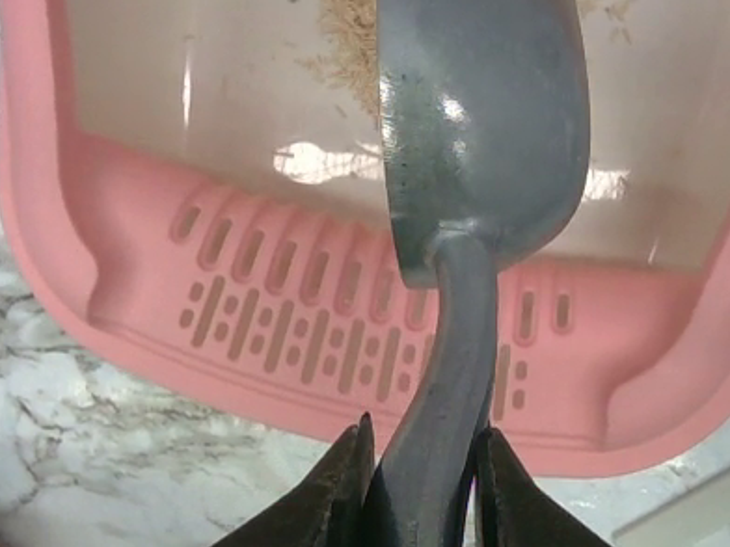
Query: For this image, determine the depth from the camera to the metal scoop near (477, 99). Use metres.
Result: 0.14 metres, roughly.
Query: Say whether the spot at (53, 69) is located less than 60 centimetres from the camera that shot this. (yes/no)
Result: yes
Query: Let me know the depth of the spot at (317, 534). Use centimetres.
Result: Its depth is about 9 centimetres.
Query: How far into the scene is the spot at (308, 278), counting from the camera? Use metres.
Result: I'd say 0.26 metres.
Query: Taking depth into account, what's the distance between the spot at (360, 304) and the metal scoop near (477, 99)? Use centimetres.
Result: 13 centimetres or so.
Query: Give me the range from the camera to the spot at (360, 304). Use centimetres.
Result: Looks like 25 centimetres.
